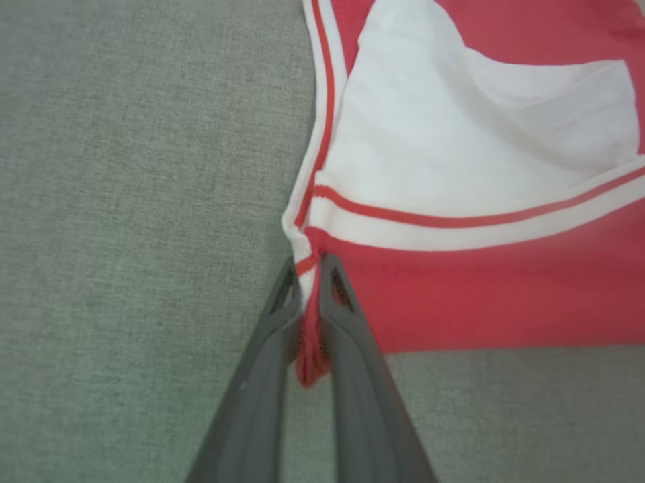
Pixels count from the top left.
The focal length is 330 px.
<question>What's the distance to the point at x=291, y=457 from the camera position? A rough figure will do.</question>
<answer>11 cm</answer>
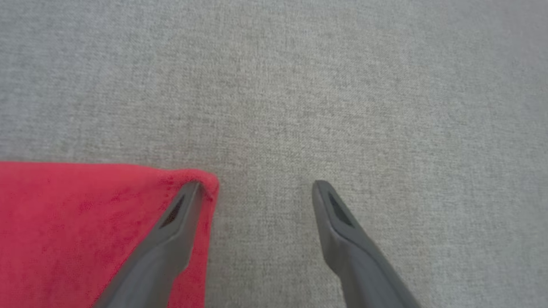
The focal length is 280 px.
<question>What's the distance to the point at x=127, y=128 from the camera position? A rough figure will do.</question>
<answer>11 cm</answer>
